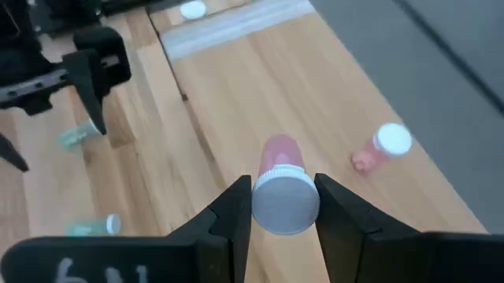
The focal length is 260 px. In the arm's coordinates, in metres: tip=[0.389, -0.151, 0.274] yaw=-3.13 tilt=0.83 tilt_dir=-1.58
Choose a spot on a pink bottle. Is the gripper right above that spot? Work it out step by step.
Pink bottle: at (281, 185)
Where the gripper would land: (280, 186)
Offset right in the image ≈ -0.002 m
Offset up in the image ≈ -0.005 m
Image right, in the arm's axes = (cos(yaw), sin(yaw)) = (cos(-3.13), sin(-3.13)) = (-1.000, -0.012)
Image up, in the arm's axes = (-sin(yaw), cos(yaw)) = (0.012, -1.000)
Move = offset right * image right + offset up * image up = -0.002 * (-1.000, -0.012) + (-0.005) * (0.012, -1.000) = (0.002, 0.005) m
Goal = tip + move = (0.389, -0.151) + (0.002, 0.005) = (0.391, -0.146) m
Distance to move = sqrt(0.002^2 + 0.005^2) = 0.005 m
Lined up (within 0.02 m)? 0.005 < 0.02, so yes
